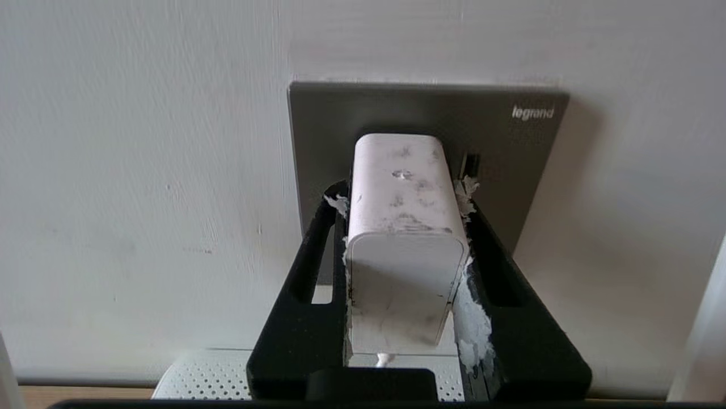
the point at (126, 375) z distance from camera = 21.1 centimetres
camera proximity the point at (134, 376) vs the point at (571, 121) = the point at (571, 121)
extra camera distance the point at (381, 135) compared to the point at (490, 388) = 4.2 centimetres
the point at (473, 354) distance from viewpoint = 8.2 centimetres
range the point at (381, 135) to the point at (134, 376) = 20.8 centimetres
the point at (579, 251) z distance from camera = 15.3 centimetres
